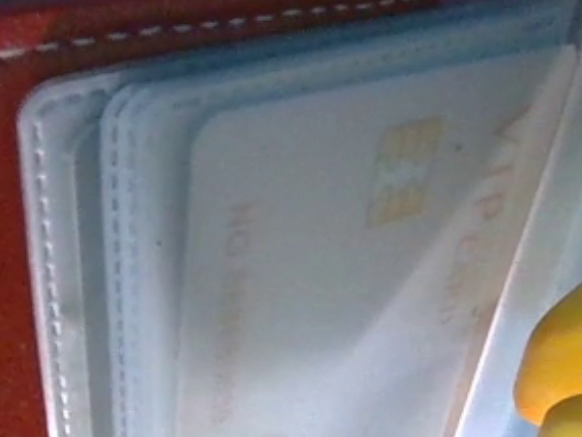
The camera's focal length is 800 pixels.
> Report the depth value at the spot at (325, 309). Measure in cm.
About 9.3 cm.
> Is the spot at (107, 70) farther from the camera than the spot at (272, 346), or is it the other way around?
The spot at (272, 346).
> How far away does the spot at (311, 307) sit from the point where this was shot? Measure in cm.
About 9.1 cm.
> how far is the spot at (311, 307) from the spot at (325, 309) in real life
Measure in cm.
About 0.3 cm.
> Figure out whether the spot at (368, 290) or the spot at (190, 150) is nearer the camera.
The spot at (190, 150).
> Distance of the spot at (3, 233) from the lens? Measure in cm.
About 6.6 cm.
